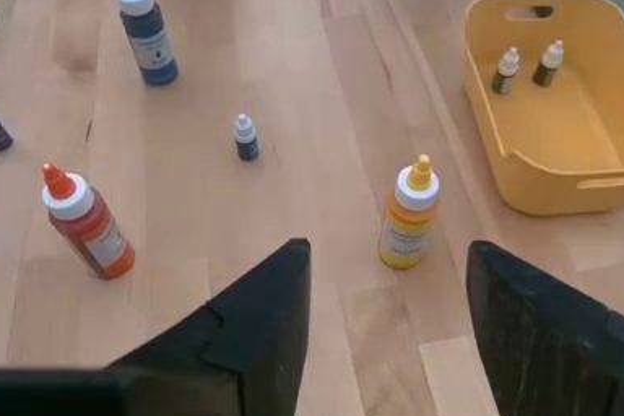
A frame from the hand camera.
Input: Looking at this wrist-camera photo, should the end effector go up or down to be pointed right at the blue bottle seen at x=138, y=8?
Output: up
Input: Under 21 in from my fingertips to the orange bottle seen at x=77, y=208? (Y/N)
Output: Y
Input: distance gripper fingertips→the yellow-orange bin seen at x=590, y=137?
Output: 17.3 in
Input: Along the gripper's forward direction, how far do the fingertips have left to the blue bottle seen at x=138, y=8?
Output: 14.6 in
